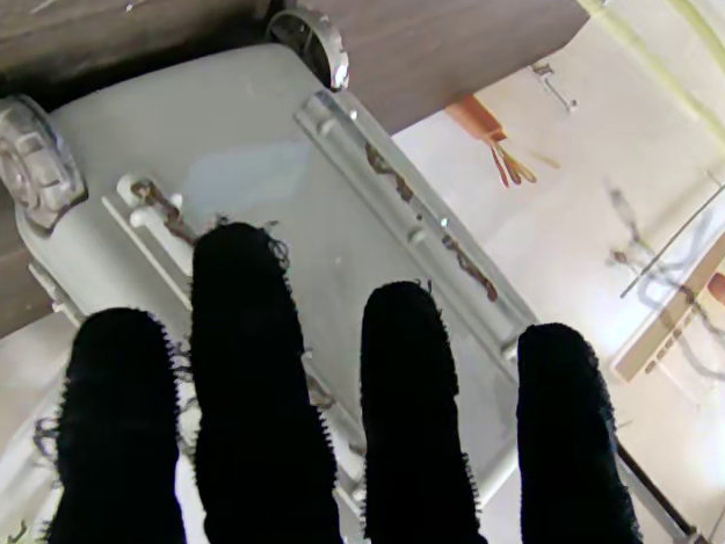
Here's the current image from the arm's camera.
Query: Checking: how far is point (178, 171) from my camera right now?
(A) 4 cm
(B) 29 cm
(C) 8 cm
(D) 15 cm
Result: B
Query: What's the distance to point (306, 256) from the camera position?
(A) 48 cm
(B) 29 cm
Result: B
Query: Which is at a greater distance from the camera, point (91, 205) or point (630, 336)?
(A) point (91, 205)
(B) point (630, 336)
Result: B
